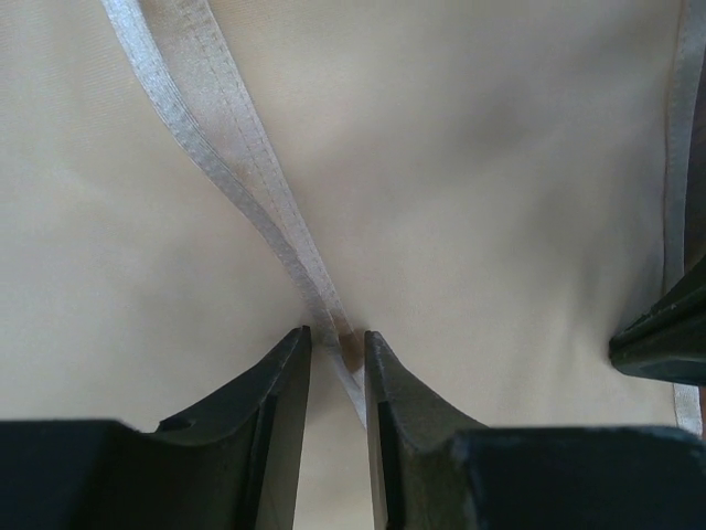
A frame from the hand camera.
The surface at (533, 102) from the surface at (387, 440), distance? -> Approx. 12.4 cm
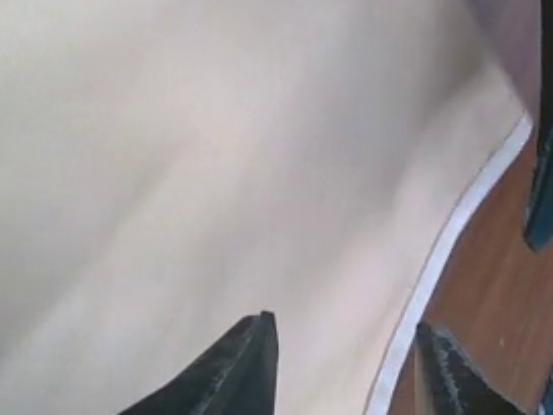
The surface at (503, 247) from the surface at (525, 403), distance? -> Approx. 9.2 cm
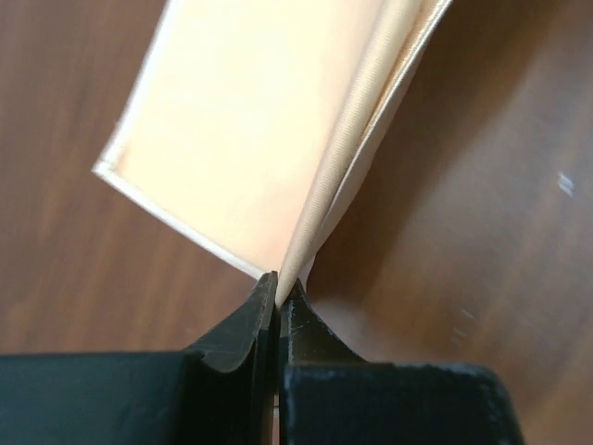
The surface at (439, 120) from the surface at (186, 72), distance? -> Approx. 16.2 cm
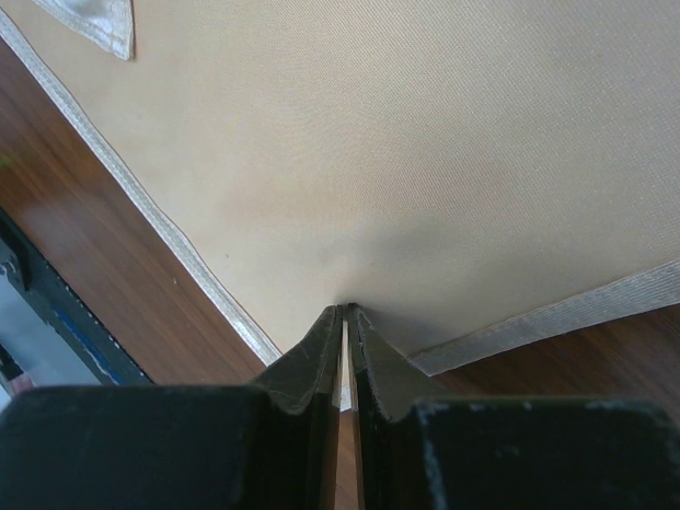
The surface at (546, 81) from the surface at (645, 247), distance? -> Approx. 4.0 cm
